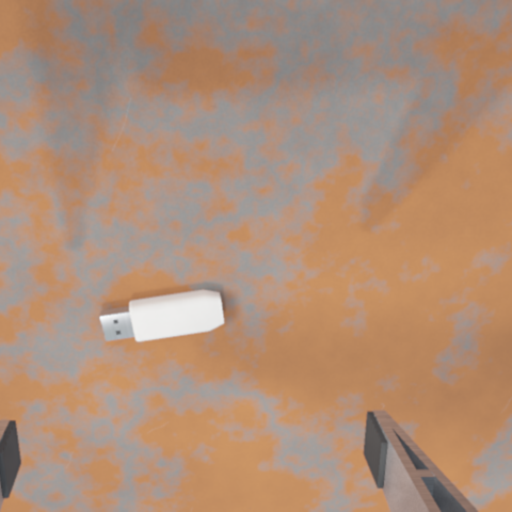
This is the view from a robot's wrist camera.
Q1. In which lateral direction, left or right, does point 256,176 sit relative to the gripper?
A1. Right for point 256,176.

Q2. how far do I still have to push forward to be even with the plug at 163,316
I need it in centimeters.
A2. 6.8 cm ahead.

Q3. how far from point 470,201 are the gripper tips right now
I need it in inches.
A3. approx 5.5 in

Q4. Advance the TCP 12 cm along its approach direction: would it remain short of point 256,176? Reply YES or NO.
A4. NO

